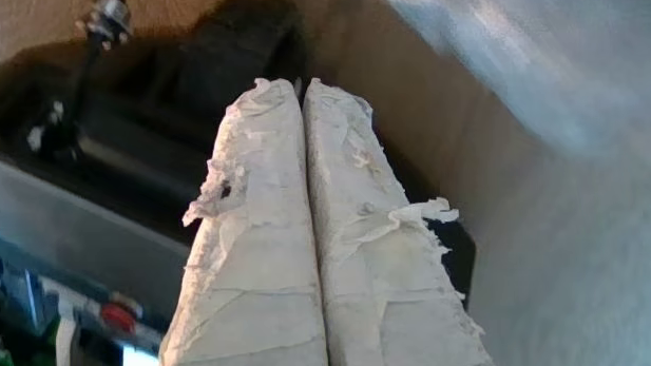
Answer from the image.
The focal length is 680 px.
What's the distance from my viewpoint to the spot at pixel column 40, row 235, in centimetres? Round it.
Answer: About 40 centimetres.
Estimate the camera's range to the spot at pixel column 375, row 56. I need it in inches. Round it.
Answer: About 22 inches.
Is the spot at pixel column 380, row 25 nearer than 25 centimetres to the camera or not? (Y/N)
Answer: N.
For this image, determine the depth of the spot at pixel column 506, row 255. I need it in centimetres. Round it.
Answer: About 67 centimetres.
